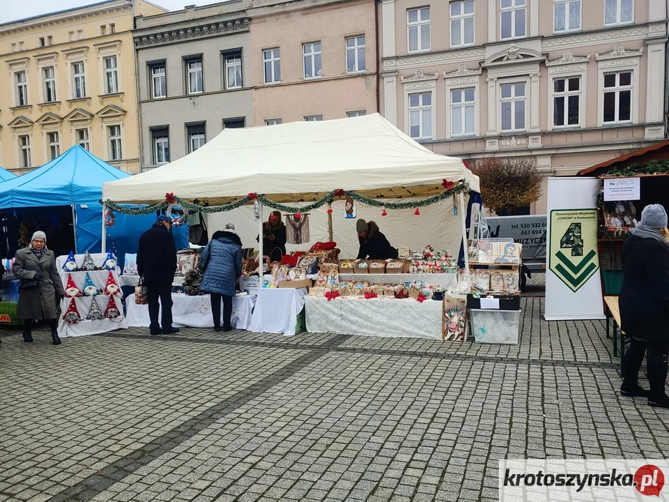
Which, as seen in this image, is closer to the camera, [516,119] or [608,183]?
[608,183]

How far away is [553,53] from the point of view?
19250mm

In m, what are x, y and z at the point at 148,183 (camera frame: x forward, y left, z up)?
(8.89, 3.17, 1.16)

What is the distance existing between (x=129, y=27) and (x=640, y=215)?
24876 mm

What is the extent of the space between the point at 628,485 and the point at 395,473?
4.76ft

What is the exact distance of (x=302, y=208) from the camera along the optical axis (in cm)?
814

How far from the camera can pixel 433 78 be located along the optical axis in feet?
68.2

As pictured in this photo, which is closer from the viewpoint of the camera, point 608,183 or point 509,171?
point 608,183

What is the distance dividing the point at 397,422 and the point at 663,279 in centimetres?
252

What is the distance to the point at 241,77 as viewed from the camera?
24.0 metres

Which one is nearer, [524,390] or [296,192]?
[524,390]

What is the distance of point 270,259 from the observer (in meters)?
10.2

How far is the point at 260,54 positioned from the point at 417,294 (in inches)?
751

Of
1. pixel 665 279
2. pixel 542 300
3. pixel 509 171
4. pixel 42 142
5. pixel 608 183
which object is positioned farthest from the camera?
pixel 42 142

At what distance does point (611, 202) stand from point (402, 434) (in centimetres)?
584

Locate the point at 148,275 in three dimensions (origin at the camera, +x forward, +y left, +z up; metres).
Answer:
(7.93, 2.82, -0.38)

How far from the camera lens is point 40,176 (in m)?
10.9

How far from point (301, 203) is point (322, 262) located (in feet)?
14.6

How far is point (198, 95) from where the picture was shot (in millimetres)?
24453

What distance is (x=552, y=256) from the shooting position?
8344 millimetres

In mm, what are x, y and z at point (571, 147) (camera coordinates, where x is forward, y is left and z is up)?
(19234, -8740, 3812)

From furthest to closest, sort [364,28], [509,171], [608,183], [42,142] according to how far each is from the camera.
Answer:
1. [42,142]
2. [364,28]
3. [509,171]
4. [608,183]

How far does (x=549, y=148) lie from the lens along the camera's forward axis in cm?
1948
